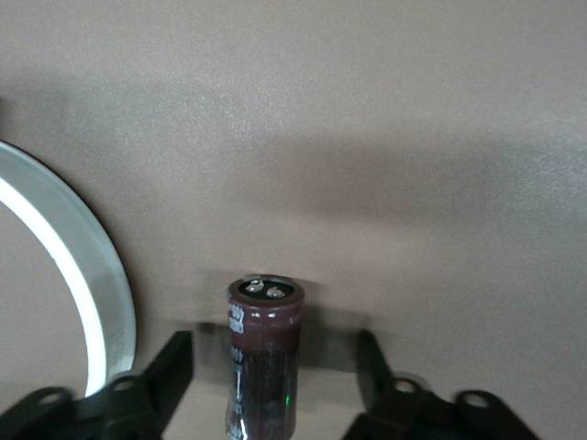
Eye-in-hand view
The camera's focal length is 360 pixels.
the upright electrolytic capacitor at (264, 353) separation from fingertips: 4.1 centimetres.
